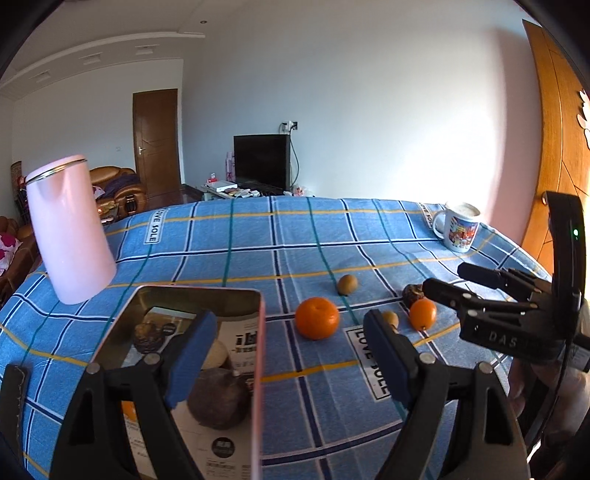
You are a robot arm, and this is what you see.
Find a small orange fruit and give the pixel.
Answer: (423, 314)
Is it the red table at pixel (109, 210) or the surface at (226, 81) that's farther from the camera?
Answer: Not in frame
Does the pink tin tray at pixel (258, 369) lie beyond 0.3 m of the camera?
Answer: No
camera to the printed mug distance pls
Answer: Approx. 0.377 m
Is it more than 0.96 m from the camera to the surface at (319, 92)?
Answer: Yes
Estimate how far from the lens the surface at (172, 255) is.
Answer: Approx. 0.354 m
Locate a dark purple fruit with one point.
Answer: (218, 401)
